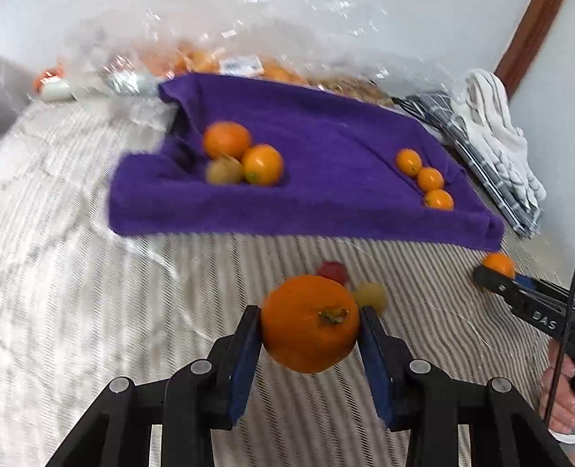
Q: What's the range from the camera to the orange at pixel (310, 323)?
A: ~9.7 cm
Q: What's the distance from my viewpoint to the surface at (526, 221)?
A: ~31.3 cm
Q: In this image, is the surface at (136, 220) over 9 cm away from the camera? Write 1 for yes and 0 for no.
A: 1
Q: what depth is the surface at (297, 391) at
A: ~13.4 cm
